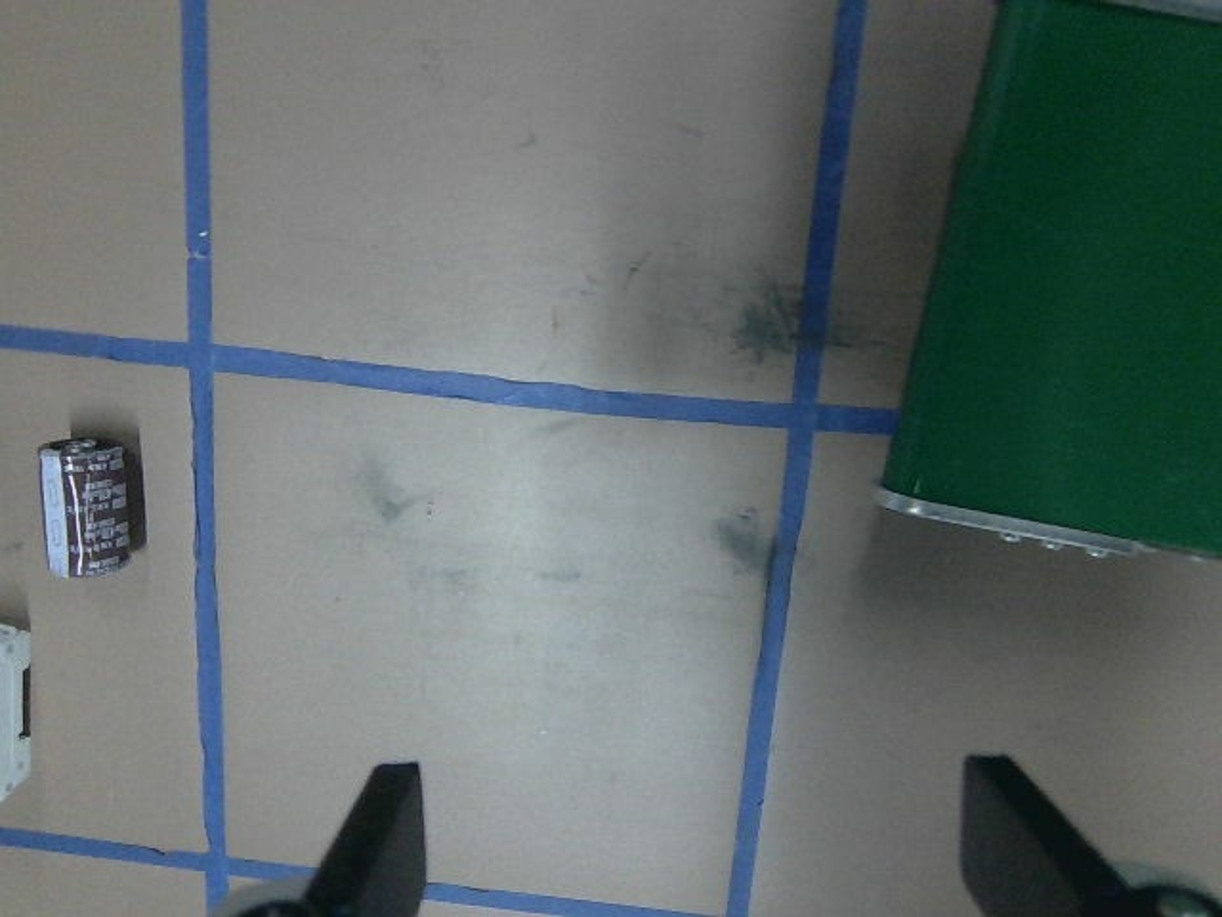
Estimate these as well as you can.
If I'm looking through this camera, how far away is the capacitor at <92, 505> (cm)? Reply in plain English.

Roughly 34.6 centimeters from the viewpoint.

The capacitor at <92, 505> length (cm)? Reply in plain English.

Estimated 5.4 centimeters.

